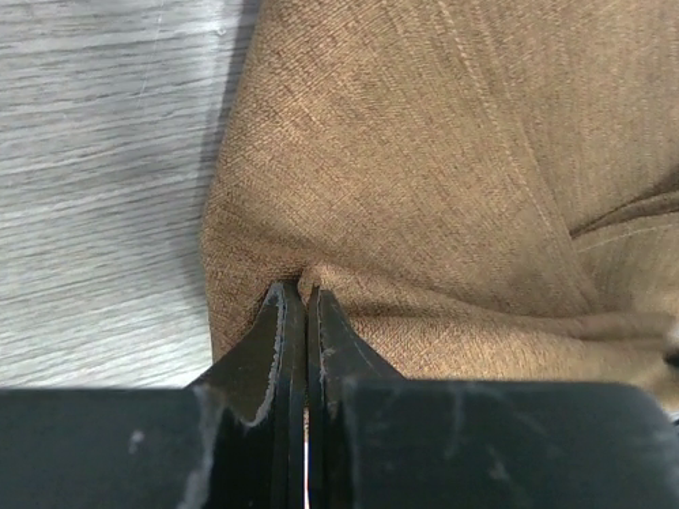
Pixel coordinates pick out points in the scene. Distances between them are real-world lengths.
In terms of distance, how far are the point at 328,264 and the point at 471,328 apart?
0.186ft

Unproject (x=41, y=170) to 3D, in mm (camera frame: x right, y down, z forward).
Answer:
(-70, -20, 121)

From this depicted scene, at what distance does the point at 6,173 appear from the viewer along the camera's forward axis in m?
0.118

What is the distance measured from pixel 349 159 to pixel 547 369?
0.112 m

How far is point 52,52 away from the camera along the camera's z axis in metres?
0.111

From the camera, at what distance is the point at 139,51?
0.388ft

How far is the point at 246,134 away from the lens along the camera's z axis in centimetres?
13.6

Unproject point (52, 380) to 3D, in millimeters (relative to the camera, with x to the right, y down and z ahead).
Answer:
(-81, 35, 147)

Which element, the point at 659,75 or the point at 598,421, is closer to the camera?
the point at 598,421

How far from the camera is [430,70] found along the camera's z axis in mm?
151

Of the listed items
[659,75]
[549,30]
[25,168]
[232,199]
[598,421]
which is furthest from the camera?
[659,75]

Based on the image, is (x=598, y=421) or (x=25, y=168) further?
(x=25, y=168)

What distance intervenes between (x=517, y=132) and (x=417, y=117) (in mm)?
41

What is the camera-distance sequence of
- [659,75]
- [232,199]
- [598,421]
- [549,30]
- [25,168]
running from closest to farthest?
[598,421] → [25,168] → [232,199] → [549,30] → [659,75]

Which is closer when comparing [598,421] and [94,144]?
[598,421]

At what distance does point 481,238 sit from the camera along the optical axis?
0.189 m

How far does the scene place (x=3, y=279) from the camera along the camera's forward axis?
0.128m

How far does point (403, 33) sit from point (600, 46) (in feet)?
0.256

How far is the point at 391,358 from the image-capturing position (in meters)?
0.167

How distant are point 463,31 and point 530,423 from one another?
5.49 inches

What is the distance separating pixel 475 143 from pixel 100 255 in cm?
11.7

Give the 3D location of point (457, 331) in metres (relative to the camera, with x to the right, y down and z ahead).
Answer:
(0.039, 0.025, 0.181)

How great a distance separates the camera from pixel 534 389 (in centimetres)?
3.5
